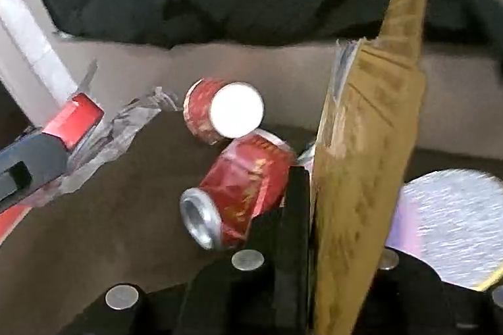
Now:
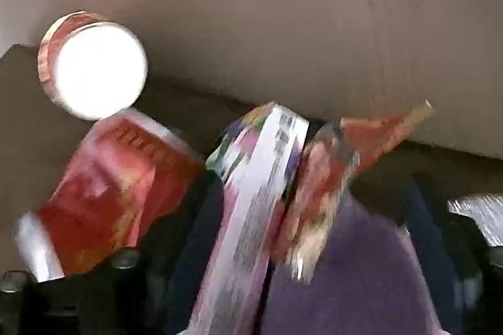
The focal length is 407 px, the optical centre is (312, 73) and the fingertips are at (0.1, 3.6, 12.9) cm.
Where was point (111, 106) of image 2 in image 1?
[244, 130]
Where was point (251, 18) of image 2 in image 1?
[320, 80]
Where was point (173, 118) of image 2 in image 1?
[280, 136]
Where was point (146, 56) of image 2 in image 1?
[262, 101]
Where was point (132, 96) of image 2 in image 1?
[256, 124]
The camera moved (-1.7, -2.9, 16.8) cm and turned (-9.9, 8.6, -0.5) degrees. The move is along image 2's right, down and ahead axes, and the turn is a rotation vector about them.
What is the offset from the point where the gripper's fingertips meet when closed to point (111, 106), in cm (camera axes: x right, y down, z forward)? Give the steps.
Same point in image 1: (244, 130)
Lens distortion: too large to triangulate
Depth ≈ 19.2 cm
Right of the camera ≈ -10.4 cm
Down from the camera ≈ 1.7 cm
From the fingertips = (right, down, depth) - fingertips = (-10.4, 1.7, 19.2) - (0.1, 3.6, 12.9) = (-10.5, -1.9, 6.3) cm
Would closing now pinch that exact spot? no
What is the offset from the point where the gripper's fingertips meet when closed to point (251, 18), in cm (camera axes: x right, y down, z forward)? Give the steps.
Same point in image 1: (320, 80)
Lens distortion: small
With the camera's turn undone = (320, 80) rotated by (9.9, -8.6, 0.5) degrees = (258, 9)
Disparity in y = 9 - 18 = -9 px, too small to triangulate
Depth ≈ 18.6 cm
Right of the camera = (x - centre x) × depth / focal length = (251 - 312) × 18.6 / 407 = -2.8 cm
Down from the camera = (y - centre y) × depth / focal length = (18 - 73) × 18.6 / 407 = -2.5 cm
From the fingertips = (right, down, depth) - fingertips = (-2.8, -2.5, 18.6) - (0.1, 3.6, 12.9) = (-2.9, -6.1, 5.7) cm
Would closing now pinch that exact spot? no
